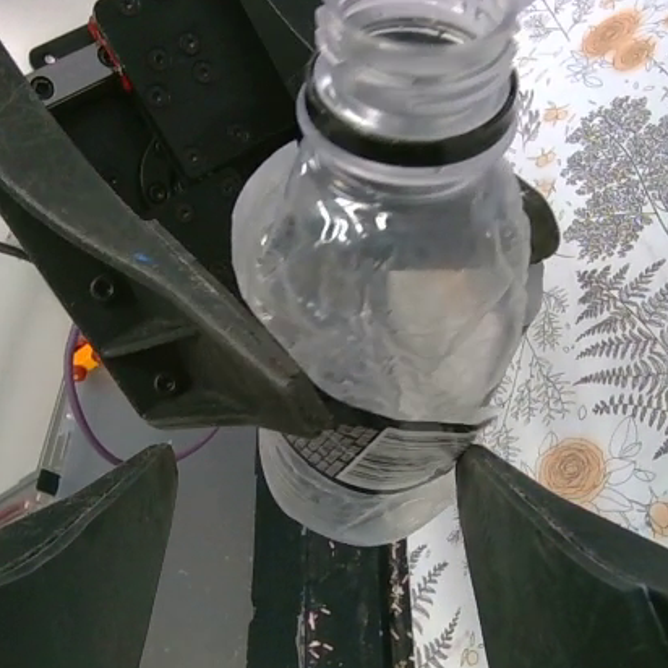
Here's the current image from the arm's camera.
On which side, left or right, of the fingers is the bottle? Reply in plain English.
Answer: To line up with the bottle, the gripper must shift right.
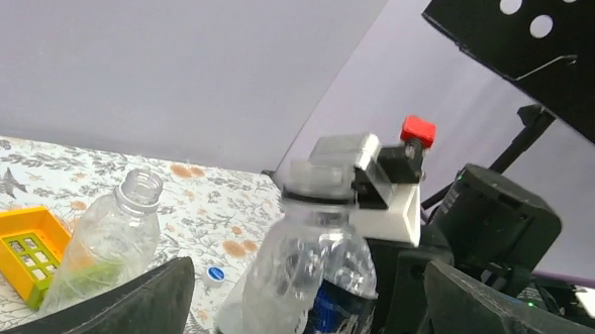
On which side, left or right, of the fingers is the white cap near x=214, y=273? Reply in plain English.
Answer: To line up with the white cap near x=214, y=273, the gripper must shift left.
